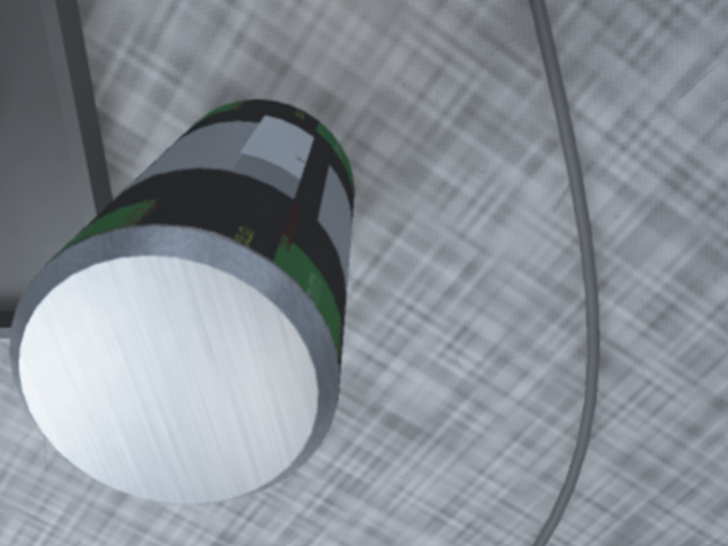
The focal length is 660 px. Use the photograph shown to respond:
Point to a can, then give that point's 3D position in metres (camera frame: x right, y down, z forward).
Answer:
(199, 313), at (-0.030, 0.007, 0.121)

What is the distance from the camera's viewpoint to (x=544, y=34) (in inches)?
8.23

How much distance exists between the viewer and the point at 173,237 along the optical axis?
0.117m

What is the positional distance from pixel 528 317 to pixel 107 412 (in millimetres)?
174

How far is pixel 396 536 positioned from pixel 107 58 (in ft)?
0.786

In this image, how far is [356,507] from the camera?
0.306m

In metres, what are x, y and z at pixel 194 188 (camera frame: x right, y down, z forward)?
(-0.036, -0.018, 0.137)

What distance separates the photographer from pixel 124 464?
0.450ft

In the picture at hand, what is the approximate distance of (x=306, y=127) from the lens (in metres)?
0.206

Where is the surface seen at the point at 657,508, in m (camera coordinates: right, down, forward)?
(0.131, 0.105, 0.304)

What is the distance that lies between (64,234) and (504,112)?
0.167 m

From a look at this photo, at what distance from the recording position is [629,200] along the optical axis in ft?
0.783

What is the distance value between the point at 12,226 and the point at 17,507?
14.6cm

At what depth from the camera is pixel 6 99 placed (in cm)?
22.2

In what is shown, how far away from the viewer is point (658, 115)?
0.225 m
